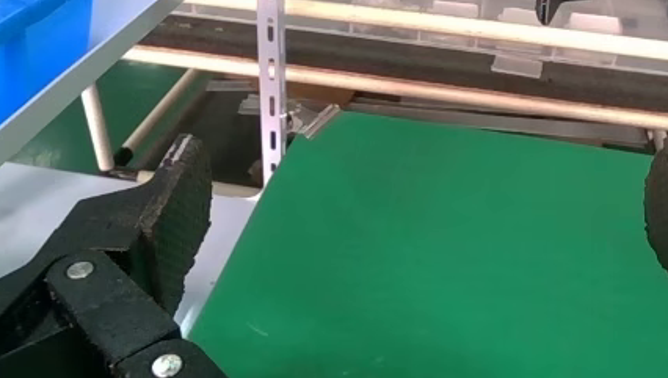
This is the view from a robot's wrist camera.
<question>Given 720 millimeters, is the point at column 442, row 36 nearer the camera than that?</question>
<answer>No.</answer>
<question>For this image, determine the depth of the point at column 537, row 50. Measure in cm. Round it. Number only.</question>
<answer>97</answer>
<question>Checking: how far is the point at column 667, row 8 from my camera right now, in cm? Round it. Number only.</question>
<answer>105</answer>
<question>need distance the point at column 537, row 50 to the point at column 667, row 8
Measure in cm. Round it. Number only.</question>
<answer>27</answer>
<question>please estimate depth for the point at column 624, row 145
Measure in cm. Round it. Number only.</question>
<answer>99</answer>
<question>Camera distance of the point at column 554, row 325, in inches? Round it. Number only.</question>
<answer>25</answer>
